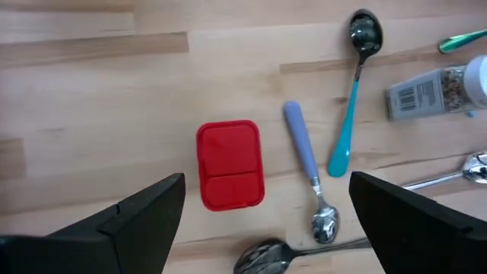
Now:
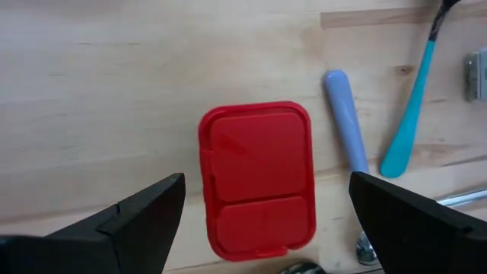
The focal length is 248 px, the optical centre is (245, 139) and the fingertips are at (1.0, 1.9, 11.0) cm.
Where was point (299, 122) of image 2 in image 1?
[251, 131]
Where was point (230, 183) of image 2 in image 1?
[214, 165]
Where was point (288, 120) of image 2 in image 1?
[245, 130]
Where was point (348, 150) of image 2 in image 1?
[302, 156]
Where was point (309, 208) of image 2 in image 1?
[259, 180]
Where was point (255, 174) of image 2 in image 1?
[227, 160]
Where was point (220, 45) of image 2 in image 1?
[213, 86]
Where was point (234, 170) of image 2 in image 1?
[215, 157]
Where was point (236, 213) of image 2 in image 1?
[217, 182]
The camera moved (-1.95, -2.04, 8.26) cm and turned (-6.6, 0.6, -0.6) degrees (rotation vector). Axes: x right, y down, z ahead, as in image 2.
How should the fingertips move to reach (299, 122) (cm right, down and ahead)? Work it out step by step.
In image 1: (251, 131)
Lens distortion: small
Corrected for the turn = (251, 131) rotated by (6.6, -0.6, 0.6) degrees = (249, 102)
Shift in x = 249 − 299 = -50 px
Pixels from centre = 249 − 245 = 4 px
Depth = (focal length × move right − pixels from centre × move ahead) / shift = (248 × (-1.95) − 4 × 8.26) / (-50) = (-483.6 − 33.04) / (-50) = -516.64 / (-50) = 10.3 cm
Right of the camera = (x − centre x) × depth / focal length = (299 − 245) × 10.3 / 248 = 2.2 cm
Down from the camera = (y − centre y) × depth / focal length = (122 − 139) × 10.3 / 248 = -0.7 cm
Offset = (right, down, depth) − fingertips = (2.2, -0.7, 10.3) − (1.0, 1.9, 11.0) = (1.2, -2.6, -0.7) cm
Would closing now pinch that exact spot? no
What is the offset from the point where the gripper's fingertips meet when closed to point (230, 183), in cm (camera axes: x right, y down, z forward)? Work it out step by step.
In image 1: (214, 165)
Lens distortion: small
Corrected for the turn = (214, 165) rotated by (6.6, -0.6, 0.6) degrees = (211, 136)
Shift in y = 136 − 183 = -47 px
Pixels from centre = 136 − 139 = -3 px
Depth = (focal length × move down − pixels from centre × move ahead) / shift = (248 × (-2.04) − (-3) × 8.26) / (-47) = (-505.92 − (-24.78)) / (-47) = -481.14 / (-47) = 10.2 cm
Right of the camera = (x − centre x) × depth / focal length = (230 − 245) × 10.2 / 248 = -0.6 cm
Down from the camera = (y − centre y) × depth / focal length = (183 − 139) × 10.2 / 248 = 1.8 cm
Offset = (right, down, depth) − fingertips = (-0.6, 1.8, 10.2) − (1.0, 1.9, 11.0) = (-1.6, -0.1, -0.8) cm
Would closing now pinch that exact spot? yes
